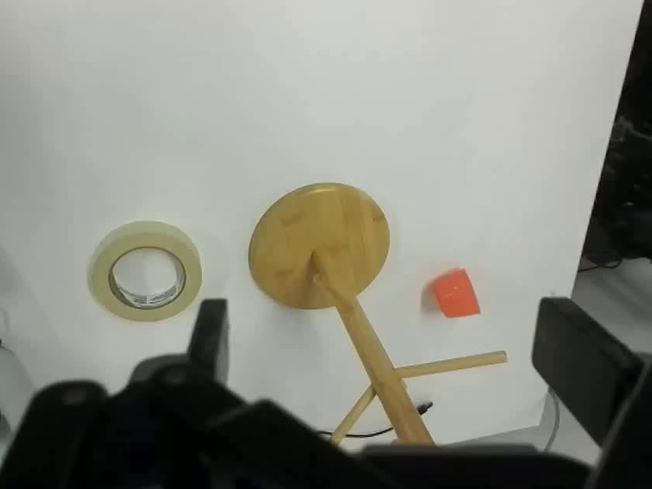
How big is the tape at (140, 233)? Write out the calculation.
True size ≈ 11.9 cm
Edge pixels: (89, 271), (201, 271)
Apparent size = 201 − 89 = 112 px
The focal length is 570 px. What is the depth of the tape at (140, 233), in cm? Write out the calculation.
Depth = focal length × true size / apparent size = 570 × 11.9 / 112 = 60.6 cm
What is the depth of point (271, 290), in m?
0.66
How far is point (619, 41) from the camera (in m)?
0.59
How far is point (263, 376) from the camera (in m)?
0.75
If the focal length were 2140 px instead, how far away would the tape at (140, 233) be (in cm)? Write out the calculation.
Depth = focal length × true size / apparent size = 2140 × 11.9 / 112 = 227.4 cm
